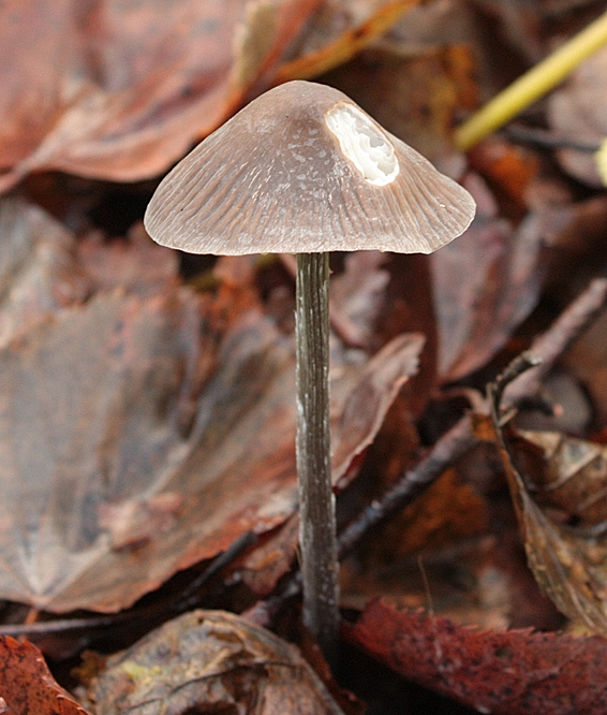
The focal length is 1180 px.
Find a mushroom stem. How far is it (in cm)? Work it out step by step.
Pixel: (315, 452)
Endpoints: (309, 256), (325, 655)
Size in the image = sqrt((325 - 309)^2 + (655 - 256)^2) = 399 px
True size ≈ 4.5 cm
Depth = focal length * true size / size in the image = 1180 * 4.5 / 399 = 13.3 cm
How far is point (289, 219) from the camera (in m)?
0.116
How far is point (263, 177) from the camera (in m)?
0.120
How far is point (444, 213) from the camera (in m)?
0.125
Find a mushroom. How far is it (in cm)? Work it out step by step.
Pixel: (308, 214)
Endpoints: (299, 81), (329, 652)
Size in the image = sqrt((329 - 299)^2 + (652 - 81)^2) = 572 px
True size ≈ 5.9 cm
Depth = focal length * true size / size in the image = 1180 * 5.9 / 572 = 12.2 cm
